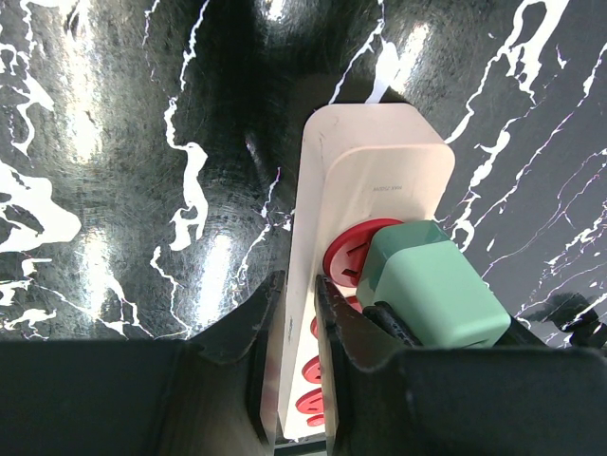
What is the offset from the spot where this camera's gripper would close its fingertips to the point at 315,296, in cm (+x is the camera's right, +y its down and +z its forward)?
(0.6, 0.6, -0.5)

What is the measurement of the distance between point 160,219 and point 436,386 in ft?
0.44

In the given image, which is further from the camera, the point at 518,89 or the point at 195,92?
the point at 518,89

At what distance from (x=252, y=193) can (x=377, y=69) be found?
0.06 meters

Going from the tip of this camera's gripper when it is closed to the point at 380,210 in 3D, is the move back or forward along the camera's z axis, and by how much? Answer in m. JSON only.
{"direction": "back", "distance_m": 0.022}

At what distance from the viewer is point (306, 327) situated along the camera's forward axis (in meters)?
0.17

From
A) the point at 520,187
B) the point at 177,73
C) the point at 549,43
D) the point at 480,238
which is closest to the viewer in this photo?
the point at 177,73

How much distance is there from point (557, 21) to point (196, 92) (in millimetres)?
126

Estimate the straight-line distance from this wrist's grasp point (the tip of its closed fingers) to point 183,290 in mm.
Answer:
63

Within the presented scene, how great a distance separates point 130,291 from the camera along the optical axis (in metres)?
0.17

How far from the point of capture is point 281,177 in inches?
5.71

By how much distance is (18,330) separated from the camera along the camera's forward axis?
169mm

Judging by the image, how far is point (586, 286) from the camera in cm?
28.7

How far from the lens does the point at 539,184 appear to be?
0.613 feet

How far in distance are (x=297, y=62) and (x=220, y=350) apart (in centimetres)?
8.9

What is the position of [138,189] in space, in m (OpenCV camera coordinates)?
(-0.060, -0.015, 0.134)

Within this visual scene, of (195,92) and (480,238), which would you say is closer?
(195,92)

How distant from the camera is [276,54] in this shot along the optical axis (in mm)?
113

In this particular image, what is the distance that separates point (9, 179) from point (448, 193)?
173 mm

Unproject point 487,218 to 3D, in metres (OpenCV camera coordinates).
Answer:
(0.097, -0.007, 0.196)

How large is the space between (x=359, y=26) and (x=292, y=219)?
3.13 inches

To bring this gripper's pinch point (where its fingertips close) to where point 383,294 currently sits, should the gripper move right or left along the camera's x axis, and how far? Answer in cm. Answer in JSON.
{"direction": "right", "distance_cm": 2.9}

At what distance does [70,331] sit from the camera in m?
0.18

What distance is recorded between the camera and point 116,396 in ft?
0.10

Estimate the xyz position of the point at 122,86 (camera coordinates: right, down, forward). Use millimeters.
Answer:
(-54, -43, 109)

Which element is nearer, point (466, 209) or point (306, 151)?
point (306, 151)

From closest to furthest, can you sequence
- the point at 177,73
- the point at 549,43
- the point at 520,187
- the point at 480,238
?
1. the point at 177,73
2. the point at 549,43
3. the point at 520,187
4. the point at 480,238
